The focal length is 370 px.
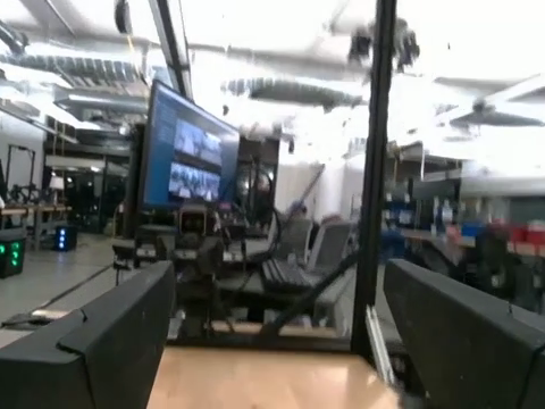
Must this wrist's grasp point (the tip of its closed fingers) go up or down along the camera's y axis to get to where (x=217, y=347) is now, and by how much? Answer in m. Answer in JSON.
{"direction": "down", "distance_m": 0.274}

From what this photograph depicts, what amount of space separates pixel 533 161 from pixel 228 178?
16.925 ft

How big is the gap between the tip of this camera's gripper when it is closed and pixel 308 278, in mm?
1021

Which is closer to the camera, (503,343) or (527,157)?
(503,343)

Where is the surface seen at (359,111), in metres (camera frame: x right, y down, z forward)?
(1.161, -1.250, 5.082)

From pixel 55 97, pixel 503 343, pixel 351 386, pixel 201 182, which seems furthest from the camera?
pixel 55 97

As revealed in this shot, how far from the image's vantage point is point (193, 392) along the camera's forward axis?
56.2 centimetres

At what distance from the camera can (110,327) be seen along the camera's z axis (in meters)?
0.066

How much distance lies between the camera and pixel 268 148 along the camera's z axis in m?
5.255

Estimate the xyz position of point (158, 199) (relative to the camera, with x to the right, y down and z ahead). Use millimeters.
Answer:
(-389, -18, 1224)

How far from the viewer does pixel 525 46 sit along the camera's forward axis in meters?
4.079

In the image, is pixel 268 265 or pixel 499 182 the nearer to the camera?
pixel 268 265

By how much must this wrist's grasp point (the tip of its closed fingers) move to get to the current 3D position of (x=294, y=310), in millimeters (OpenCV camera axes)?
(44, 204, 670)

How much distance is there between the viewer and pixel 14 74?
467.1 cm

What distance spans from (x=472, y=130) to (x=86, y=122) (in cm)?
585.8

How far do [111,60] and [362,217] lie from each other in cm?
458.3

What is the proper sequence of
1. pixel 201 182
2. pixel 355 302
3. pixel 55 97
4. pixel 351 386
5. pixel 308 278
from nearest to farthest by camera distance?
1. pixel 351 386
2. pixel 355 302
3. pixel 308 278
4. pixel 201 182
5. pixel 55 97

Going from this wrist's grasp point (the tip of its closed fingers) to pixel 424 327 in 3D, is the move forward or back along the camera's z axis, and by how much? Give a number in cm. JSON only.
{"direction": "back", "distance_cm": 2.0}

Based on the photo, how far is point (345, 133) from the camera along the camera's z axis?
514.5 centimetres

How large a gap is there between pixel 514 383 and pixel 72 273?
5.303 m

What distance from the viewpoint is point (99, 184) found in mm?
5653

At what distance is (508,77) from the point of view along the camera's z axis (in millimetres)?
4595

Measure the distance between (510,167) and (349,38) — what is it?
9.978 feet

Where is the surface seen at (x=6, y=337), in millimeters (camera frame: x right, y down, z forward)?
(-389, 195, 502)

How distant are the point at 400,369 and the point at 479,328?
845mm

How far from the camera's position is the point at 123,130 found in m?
5.767

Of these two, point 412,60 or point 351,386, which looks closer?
point 351,386
